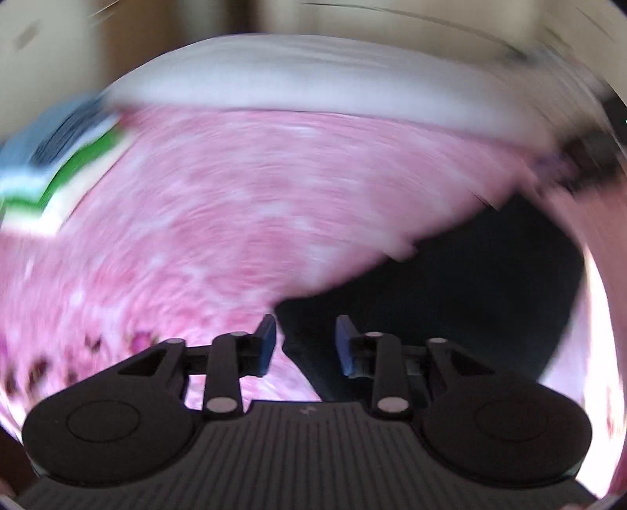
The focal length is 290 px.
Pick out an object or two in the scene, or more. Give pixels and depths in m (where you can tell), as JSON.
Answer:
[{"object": "black garment", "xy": [451, 306]}, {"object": "pink blanket", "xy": [255, 204], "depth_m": 0.442}]

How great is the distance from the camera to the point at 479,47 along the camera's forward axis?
137.8 cm

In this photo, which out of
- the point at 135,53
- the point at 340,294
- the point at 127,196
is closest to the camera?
the point at 340,294

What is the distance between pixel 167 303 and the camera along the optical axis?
0.315 metres

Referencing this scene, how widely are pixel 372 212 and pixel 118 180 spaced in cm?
47.9

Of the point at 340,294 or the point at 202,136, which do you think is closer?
the point at 340,294

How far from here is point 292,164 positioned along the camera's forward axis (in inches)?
20.10

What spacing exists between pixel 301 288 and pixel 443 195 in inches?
12.50

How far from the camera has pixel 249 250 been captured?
1.250ft

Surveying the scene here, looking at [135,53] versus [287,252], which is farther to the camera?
[135,53]

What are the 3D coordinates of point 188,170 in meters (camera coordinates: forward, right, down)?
(0.499, -0.225, -0.155)

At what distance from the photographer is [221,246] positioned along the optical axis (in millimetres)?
381

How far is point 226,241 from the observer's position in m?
0.388

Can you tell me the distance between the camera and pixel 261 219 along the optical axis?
42.1 cm

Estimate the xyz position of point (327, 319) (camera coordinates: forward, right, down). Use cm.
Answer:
(29.2, 1.7, 6.5)

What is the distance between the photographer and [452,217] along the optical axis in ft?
1.458

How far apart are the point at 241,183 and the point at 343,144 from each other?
0.734ft

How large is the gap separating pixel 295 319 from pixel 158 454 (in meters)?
0.253
